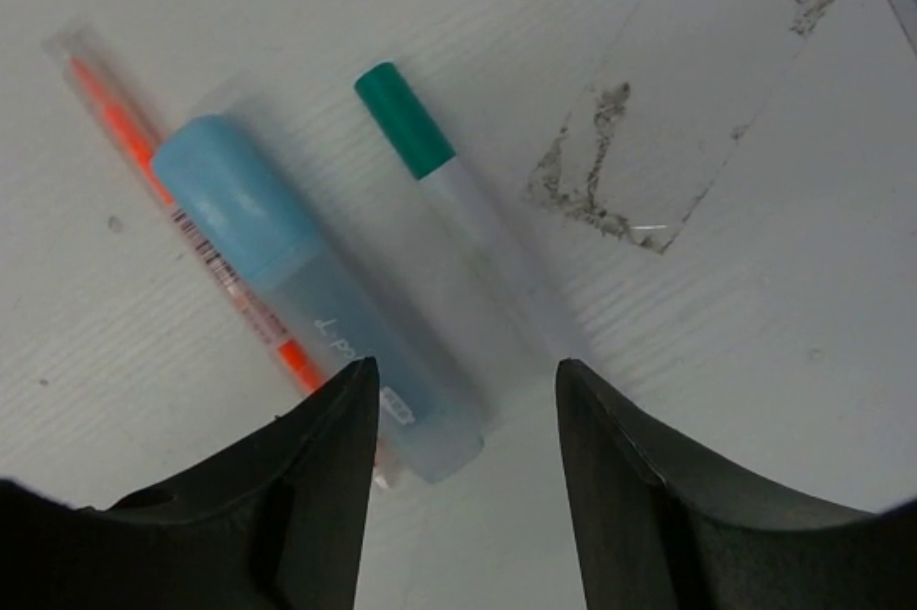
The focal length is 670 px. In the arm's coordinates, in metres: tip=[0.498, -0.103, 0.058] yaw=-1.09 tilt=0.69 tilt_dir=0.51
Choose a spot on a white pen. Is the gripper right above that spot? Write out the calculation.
White pen: at (489, 244)
Where the gripper would land: (469, 299)
Gap right in the image ≈ 0.005 m
Gap up in the image ≈ 0.016 m
Image right, in the arm's axes = (cos(yaw), sin(yaw)) = (cos(-1.09), sin(-1.09)) = (0.462, -0.887)
Image up, in the arm's axes = (-sin(yaw), cos(yaw)) = (0.887, 0.462)
Move = gap right × image right + gap up × image up = 0.005 × (0.462, -0.887) + 0.016 × (0.887, 0.462) = (0.017, 0.003) m
Goal = tip + move = (0.498, -0.103) + (0.017, 0.003) = (0.515, -0.100) m
Length of the move = √(0.017² + 0.003²) = 0.017 m
Lined up (within 0.02 m)? 0.017 < 0.02, so yes
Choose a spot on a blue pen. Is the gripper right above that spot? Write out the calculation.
Blue pen: at (211, 166)
Where the gripper would land: (469, 299)
Gap right in the image ≈ -0.065 m
Gap up in the image ≈ 0.038 m
Image right, in the arm's axes = (cos(yaw), sin(yaw)) = (cos(-1.09), sin(-1.09)) = (0.462, -0.887)
Image up, in the arm's axes = (-sin(yaw), cos(yaw)) = (0.887, 0.462)
Move = gap right × image right + gap up × image up = -0.065 × (0.462, -0.887) + 0.038 × (0.887, 0.462) = (0.004, 0.075) m
Goal = tip + move = (0.498, -0.103) + (0.004, 0.075) = (0.502, -0.028) m
Length of the move = √(0.004² + 0.075²) = 0.075 m
Lined up (within 0.02 m)? 0.075 ≥ 0.02, so no
